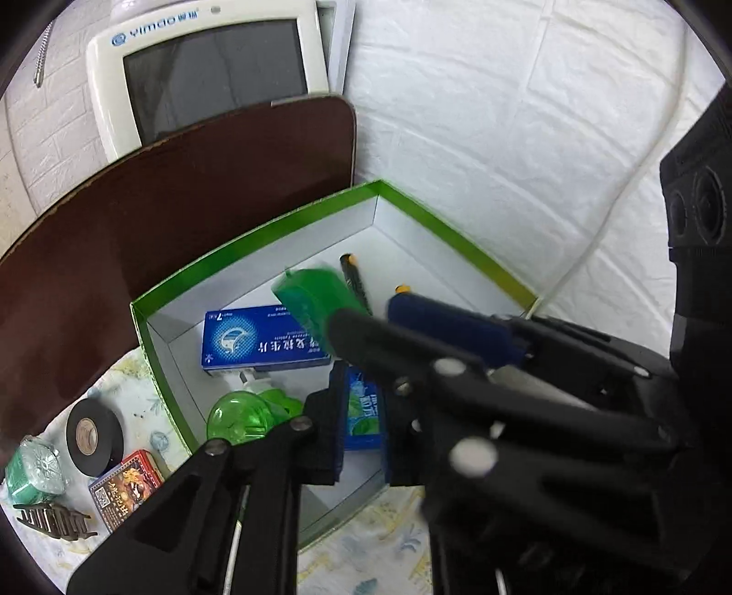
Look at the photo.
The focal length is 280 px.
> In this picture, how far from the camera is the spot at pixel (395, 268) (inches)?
The spot at pixel (395, 268) sits about 12.0 in away.
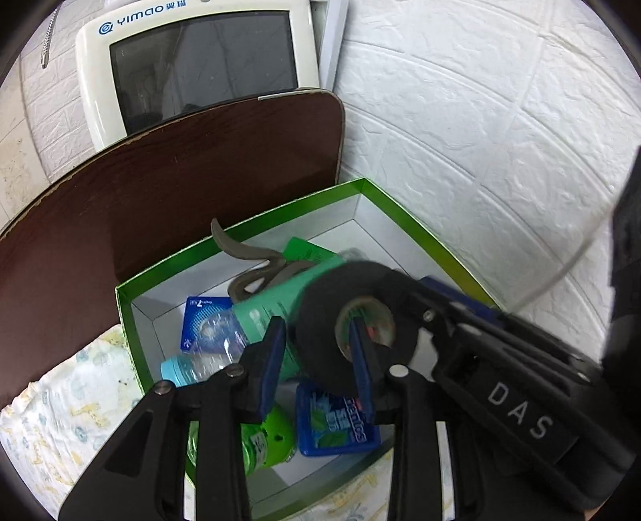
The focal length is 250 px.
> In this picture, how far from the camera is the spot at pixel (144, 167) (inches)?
The spot at pixel (144, 167) sits about 4.7 in away.
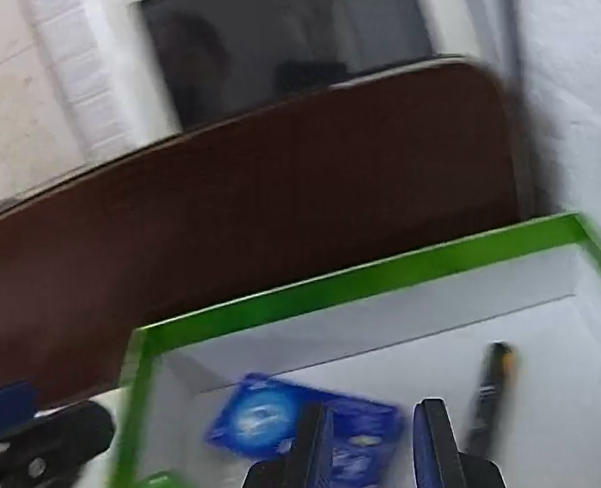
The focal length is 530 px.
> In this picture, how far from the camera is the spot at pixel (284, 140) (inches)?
The spot at pixel (284, 140) sits about 10.6 in away.
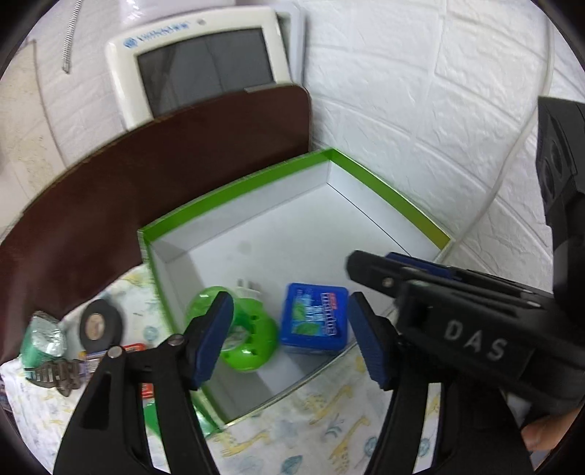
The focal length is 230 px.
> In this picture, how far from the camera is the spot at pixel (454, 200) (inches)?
The spot at pixel (454, 200) sits about 7.7 in away.
